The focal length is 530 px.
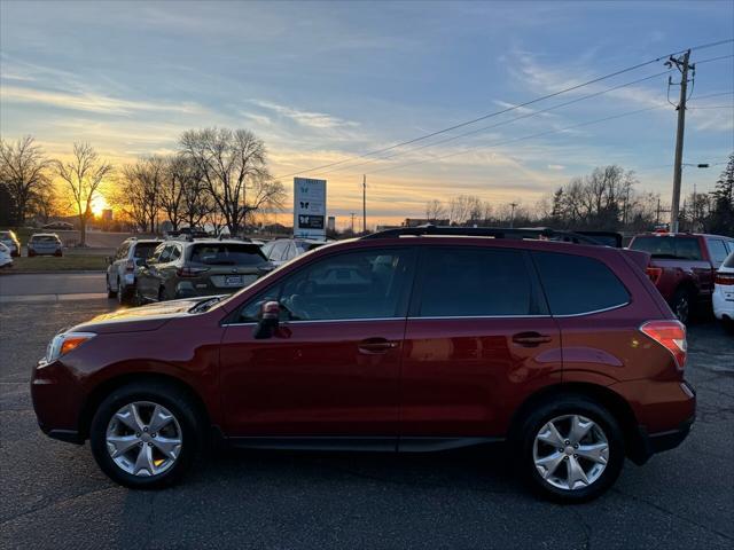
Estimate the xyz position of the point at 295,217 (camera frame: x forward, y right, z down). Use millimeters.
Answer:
(28562, -3855, -3115)

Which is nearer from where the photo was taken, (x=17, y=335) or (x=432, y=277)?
(x=432, y=277)

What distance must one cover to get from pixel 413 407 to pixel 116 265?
1244 cm

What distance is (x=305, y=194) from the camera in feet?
94.4

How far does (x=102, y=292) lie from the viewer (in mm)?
15969

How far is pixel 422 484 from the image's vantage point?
378cm

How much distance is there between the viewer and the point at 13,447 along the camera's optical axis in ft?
13.9

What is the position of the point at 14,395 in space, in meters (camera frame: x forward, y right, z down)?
(5.54, -3.68, 1.26)

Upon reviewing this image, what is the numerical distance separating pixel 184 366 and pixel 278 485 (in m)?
1.06

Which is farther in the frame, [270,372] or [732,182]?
[732,182]

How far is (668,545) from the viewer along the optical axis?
10.1ft

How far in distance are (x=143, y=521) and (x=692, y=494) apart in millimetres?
3669

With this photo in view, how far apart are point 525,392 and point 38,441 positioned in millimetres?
3894

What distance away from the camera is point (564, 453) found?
354 centimetres

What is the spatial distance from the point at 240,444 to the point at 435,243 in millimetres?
1925

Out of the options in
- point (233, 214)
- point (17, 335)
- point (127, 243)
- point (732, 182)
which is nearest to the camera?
point (17, 335)

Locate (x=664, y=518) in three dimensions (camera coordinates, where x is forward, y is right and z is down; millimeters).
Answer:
(3395, 1902, 1558)

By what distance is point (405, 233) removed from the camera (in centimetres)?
398

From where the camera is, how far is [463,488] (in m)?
3.73

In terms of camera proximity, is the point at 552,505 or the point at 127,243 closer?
the point at 552,505

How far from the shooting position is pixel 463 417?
355cm

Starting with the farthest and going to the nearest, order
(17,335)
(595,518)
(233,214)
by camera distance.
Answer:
(233,214) > (17,335) > (595,518)

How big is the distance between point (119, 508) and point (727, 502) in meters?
4.03
